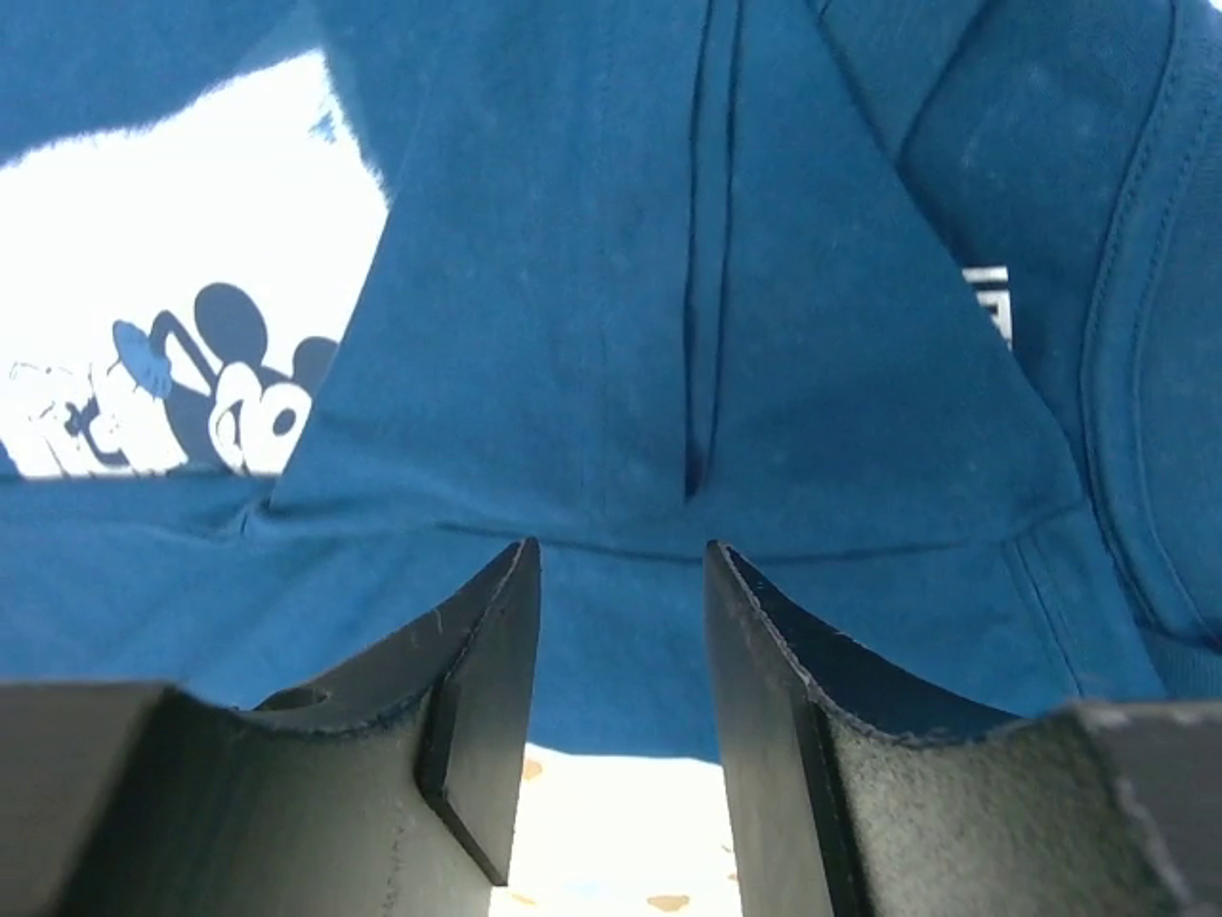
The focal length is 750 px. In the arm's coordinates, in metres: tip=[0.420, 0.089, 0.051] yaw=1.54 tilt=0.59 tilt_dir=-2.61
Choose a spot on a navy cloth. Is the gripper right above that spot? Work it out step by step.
Navy cloth: pixel (669, 314)
Where the gripper would land: (671, 491)
Offset right in the image: about 0.000 m
Offset up in the image: about 0.043 m
Image right, in the arm's axes = (cos(yaw), sin(yaw)) = (cos(1.54), sin(1.54)) = (0.031, 1.000)
Image up, in the arm's axes = (-sin(yaw), cos(yaw)) = (-1.000, 0.031)
Move = offset right * image right + offset up * image up = 0.000 * (0.031, 1.000) + 0.043 * (-1.000, 0.031) = (-0.043, 0.001) m
Goal = tip + move = (0.420, 0.089) + (-0.043, 0.001) = (0.377, 0.090) m
Length of the move = sqrt((-0.043)^2 + 0.001^2) = 0.043 m
Lined up (within 0.02 m)? 0.043 >= 0.02, so no
